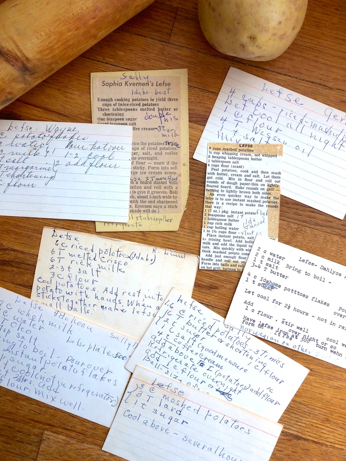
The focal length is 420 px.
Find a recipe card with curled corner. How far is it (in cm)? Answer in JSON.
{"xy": [216, 357], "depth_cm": 33.2}
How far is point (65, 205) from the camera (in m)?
0.340
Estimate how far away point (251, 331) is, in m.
0.331
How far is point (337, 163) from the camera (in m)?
0.333
